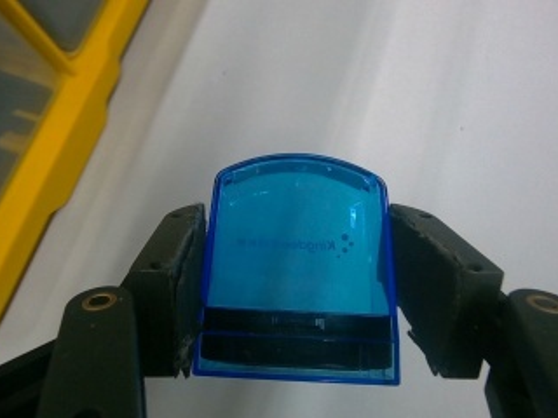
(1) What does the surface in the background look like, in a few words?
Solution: plain white surface
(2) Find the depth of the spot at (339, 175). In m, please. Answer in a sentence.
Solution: The depth of the spot at (339, 175) is 0.095 meters.
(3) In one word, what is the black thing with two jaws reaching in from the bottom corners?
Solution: gripper
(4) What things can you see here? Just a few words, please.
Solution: blue plastic box, black gripper fingers, yellow frame
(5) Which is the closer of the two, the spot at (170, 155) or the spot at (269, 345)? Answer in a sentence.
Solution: In the depth comparison of the spot at (170, 155) and the spot at (269, 345), the closer one is the spot at (269, 345).
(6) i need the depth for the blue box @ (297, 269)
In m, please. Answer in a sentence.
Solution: From where the picture was taken, the blue box @ (297, 269) is about 0.086 meters away.
